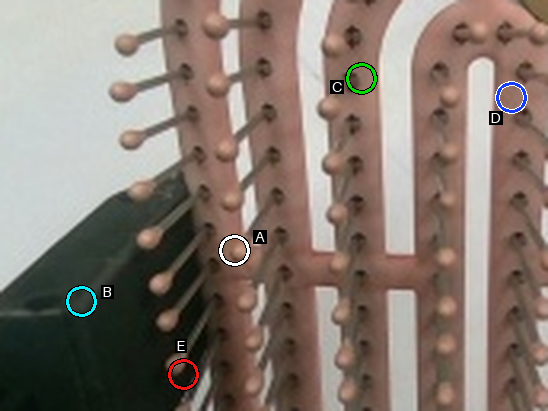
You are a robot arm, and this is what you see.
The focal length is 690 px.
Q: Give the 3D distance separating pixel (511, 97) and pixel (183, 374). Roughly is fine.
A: 5 cm
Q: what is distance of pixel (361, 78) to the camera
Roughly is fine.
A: 8 cm
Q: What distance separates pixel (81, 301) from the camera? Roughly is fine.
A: 7 cm
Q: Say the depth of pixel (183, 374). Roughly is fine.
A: 9 cm
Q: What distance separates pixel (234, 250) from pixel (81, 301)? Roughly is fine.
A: 2 cm
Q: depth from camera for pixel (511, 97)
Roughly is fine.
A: 8 cm
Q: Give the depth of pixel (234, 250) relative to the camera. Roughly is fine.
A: 9 cm
